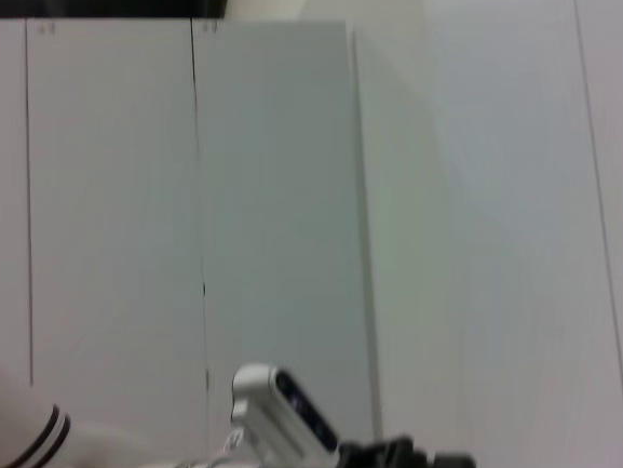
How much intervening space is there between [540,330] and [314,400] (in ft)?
2.433

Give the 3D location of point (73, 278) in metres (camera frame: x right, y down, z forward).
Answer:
(-0.513, 0.096, 1.425)

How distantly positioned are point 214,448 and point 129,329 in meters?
0.314

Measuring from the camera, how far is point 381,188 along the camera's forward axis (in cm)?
138.5

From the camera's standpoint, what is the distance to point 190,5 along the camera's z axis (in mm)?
4288

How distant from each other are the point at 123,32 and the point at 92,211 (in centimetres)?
41.9

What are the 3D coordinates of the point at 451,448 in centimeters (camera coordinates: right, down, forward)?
(23.0, 35.0, 107.0)

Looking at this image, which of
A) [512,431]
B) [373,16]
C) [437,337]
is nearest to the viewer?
[512,431]

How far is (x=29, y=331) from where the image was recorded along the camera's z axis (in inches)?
55.18

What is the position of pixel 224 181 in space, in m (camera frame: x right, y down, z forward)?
(-0.199, -0.121, 1.492)

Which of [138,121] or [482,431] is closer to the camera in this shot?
[482,431]

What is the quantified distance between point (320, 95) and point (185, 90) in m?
0.312

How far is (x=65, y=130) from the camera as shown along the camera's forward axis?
1473 mm

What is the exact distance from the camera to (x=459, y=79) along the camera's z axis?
98.6cm

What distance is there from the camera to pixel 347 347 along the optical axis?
146.1 centimetres

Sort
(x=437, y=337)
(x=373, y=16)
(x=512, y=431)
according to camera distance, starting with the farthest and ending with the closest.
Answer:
(x=373, y=16) → (x=437, y=337) → (x=512, y=431)

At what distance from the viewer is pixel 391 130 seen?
132.3 centimetres

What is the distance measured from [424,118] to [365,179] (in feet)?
1.173

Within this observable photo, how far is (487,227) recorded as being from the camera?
91.6 cm

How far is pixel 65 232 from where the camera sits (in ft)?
4.718

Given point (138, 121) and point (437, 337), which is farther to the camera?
point (138, 121)

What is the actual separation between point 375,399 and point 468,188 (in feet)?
2.151

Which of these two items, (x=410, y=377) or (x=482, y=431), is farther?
(x=410, y=377)
